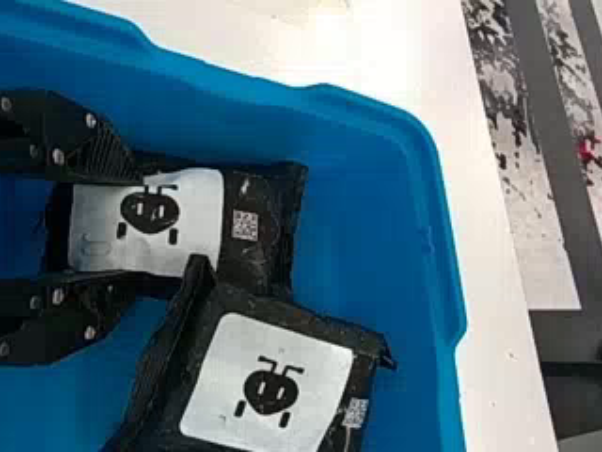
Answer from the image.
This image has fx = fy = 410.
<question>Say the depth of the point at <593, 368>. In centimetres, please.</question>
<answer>About 122.9 cm.</answer>
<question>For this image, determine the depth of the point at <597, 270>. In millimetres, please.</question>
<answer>About 1980 mm.</answer>
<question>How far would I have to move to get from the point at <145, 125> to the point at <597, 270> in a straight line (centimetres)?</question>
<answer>About 230.4 cm.</answer>
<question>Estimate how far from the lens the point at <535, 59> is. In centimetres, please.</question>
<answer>About 226.9 cm.</answer>
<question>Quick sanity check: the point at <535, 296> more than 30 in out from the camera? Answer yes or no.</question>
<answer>Yes.</answer>
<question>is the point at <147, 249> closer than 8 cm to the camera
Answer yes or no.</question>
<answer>No.</answer>
